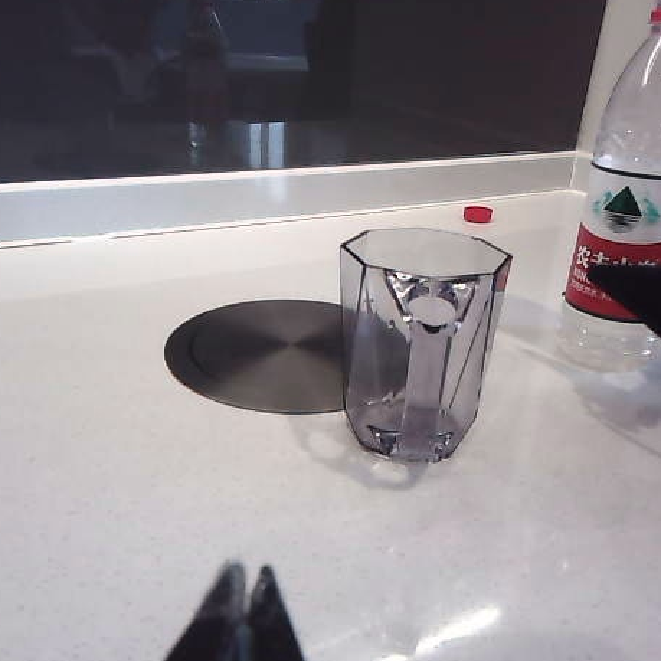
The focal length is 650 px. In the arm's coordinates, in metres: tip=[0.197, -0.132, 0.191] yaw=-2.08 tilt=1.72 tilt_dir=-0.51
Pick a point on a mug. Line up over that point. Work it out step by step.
Mug: at (421, 342)
Spot straight below the gripper: below the image
Gap right in the image ≈ 0.059 m
Gap up in the image ≈ 0.204 m
Image right, in the arm's axes = (cos(yaw), sin(yaw)) = (cos(-2.08), sin(-2.08)) = (-0.487, -0.873)
Image up, in the arm's axes = (-sin(yaw), cos(yaw)) = (0.873, -0.487)
Move = gap right × image right + gap up × image up = 0.059 × (-0.487, -0.873) + 0.204 × (0.873, -0.487) = (0.149, -0.151) m
New position = tip + move = (0.197, -0.132) + (0.149, -0.151) = (0.346, -0.283) m
Distance to move = √(0.149² + (-0.151)²) = 0.212 m
Lined up to begin with (within 0.02 m)? 0.212 ≥ 0.02, so no
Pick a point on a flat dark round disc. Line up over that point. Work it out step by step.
Flat dark round disc: at (258, 356)
Spot straight below the gripper: below the image
Gap right in the image ≈ -0.027 m
Gap up in the image ≈ 0.323 m
Image right, in the arm's axes = (cos(yaw), sin(yaw)) = (cos(-2.08), sin(-2.08)) = (-0.487, -0.873)
Image up, in the arm's axes = (-sin(yaw), cos(yaw)) = (0.873, -0.487)
Move = gap right × image right + gap up × image up = -0.027 × (-0.487, -0.873) + 0.323 × (0.873, -0.487) = (0.295, -0.134) m
New position = tip + move = (0.197, -0.132) + (0.295, -0.134) = (0.492, -0.266) m
Distance to move = √(0.295² + (-0.134)²) = 0.324 m
Lined up to begin with (within 0.02 m)? 0.324 ≥ 0.02, so no
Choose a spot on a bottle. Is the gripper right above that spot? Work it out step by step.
Bottle: at (647, 169)
Spot straight below the gripper: below the image
Gap right in the image ≈ 0.194 m
Gap up in the image ≈ 0.299 m
Image right, in the arm's axes = (cos(yaw), sin(yaw)) = (cos(-2.08), sin(-2.08)) = (-0.487, -0.873)
Image up, in the arm's axes = (-sin(yaw), cos(yaw)) = (0.873, -0.487)
Move = gap right × image right + gap up × image up = 0.194 × (-0.487, -0.873) + 0.299 × (0.873, -0.487) = (0.167, -0.315) m
New position = tip + move = (0.197, -0.132) + (0.167, -0.315) = (0.364, -0.447) m
Distance to move = √(0.167² + (-0.315)²) = 0.357 m
Lined up (within 0.02 m)? 0.357 ≥ 0.02, so no
